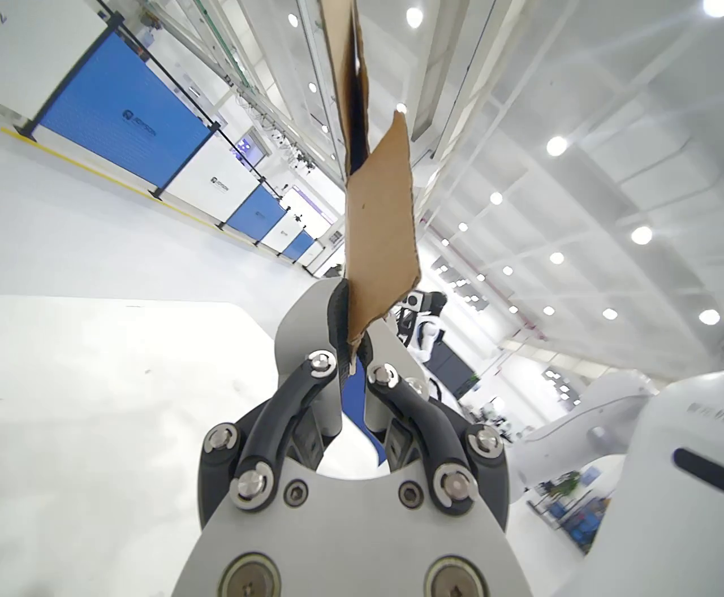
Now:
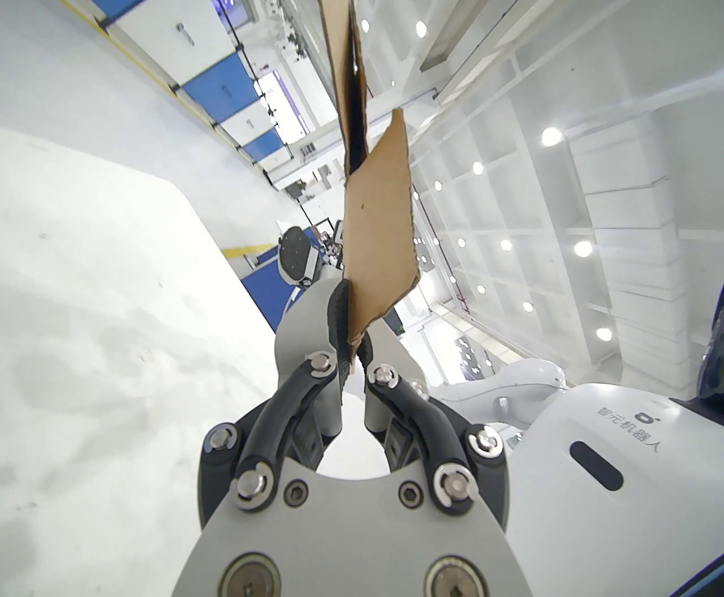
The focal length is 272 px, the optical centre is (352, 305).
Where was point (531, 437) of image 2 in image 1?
[632, 458]
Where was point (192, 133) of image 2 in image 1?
[239, 255]
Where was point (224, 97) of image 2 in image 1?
[259, 220]
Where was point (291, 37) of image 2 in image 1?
[299, 157]
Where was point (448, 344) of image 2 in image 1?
[535, 380]
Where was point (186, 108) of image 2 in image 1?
[231, 237]
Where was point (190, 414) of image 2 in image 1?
hidden
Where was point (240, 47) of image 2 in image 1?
[262, 179]
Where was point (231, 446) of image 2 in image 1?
on the gripper
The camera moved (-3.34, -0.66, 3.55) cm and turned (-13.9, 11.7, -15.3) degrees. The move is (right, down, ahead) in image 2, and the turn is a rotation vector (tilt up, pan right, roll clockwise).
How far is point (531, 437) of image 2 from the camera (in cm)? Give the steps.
Same point in image 1: (632, 458)
Lens distortion: too large to triangulate
Depth ≈ 38.8 cm
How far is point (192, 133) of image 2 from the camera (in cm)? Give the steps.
Same point in image 1: (239, 255)
Lens distortion: too large to triangulate
Depth ≈ 332.8 cm
